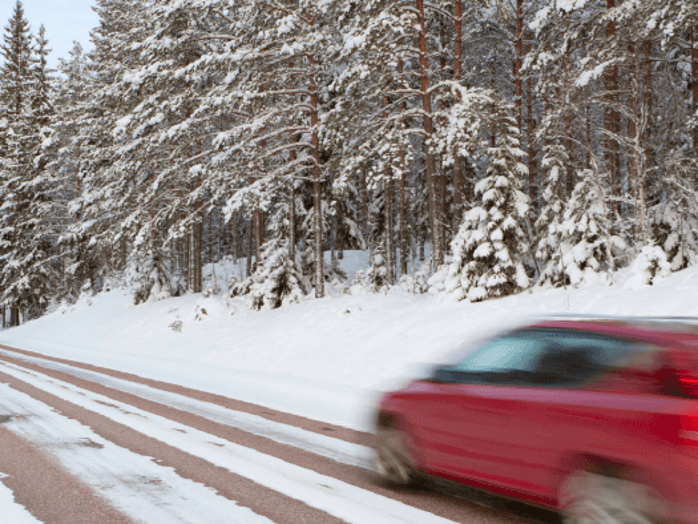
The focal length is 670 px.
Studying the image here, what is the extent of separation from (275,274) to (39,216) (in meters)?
21.4

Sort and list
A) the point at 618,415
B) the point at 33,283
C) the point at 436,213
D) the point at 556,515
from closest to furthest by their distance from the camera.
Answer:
the point at 618,415 < the point at 556,515 < the point at 436,213 < the point at 33,283

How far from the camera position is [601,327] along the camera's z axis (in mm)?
5195

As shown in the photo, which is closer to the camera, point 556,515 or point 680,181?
point 556,515

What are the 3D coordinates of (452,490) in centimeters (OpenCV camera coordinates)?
(96, 216, 646)

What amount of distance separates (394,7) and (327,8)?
2.83 metres

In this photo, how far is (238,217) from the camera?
40184mm

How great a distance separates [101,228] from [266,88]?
14678mm

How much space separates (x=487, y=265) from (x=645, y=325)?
12.3 metres

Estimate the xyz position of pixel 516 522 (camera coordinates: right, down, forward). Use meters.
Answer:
(1.29, 2.04, 5.42)

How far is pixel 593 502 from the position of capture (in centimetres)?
472

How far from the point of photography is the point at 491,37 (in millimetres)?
29160

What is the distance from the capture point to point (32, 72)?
39.4 m

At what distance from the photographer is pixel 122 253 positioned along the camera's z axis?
3438 cm

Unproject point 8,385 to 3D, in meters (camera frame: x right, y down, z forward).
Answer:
(-7.37, 2.66, 13.54)

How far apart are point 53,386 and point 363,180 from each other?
29423mm

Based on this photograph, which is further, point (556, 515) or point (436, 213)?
point (436, 213)

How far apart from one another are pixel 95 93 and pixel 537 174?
20612mm

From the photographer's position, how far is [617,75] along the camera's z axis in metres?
19.5

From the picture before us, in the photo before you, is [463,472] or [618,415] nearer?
[618,415]

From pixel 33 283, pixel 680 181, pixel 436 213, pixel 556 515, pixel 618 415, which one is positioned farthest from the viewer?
pixel 33 283

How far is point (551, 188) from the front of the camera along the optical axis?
18299 mm

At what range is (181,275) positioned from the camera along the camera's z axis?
3296 cm
